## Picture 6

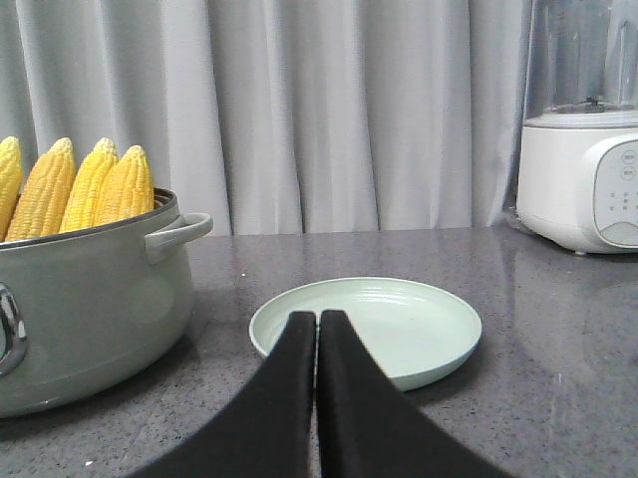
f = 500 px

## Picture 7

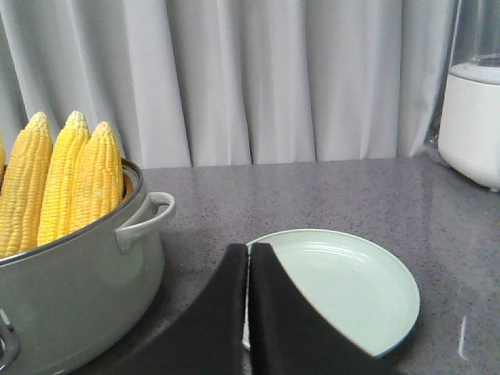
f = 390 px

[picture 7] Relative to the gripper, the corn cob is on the left.
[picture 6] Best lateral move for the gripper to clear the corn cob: right.
